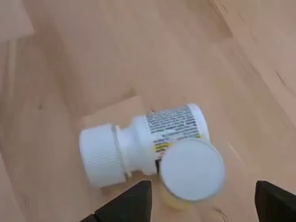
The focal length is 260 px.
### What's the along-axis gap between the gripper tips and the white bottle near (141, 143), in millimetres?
About 34 millimetres

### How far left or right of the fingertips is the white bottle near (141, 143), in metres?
Left by 0.032 metres

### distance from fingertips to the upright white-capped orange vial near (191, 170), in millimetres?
About 13 millimetres

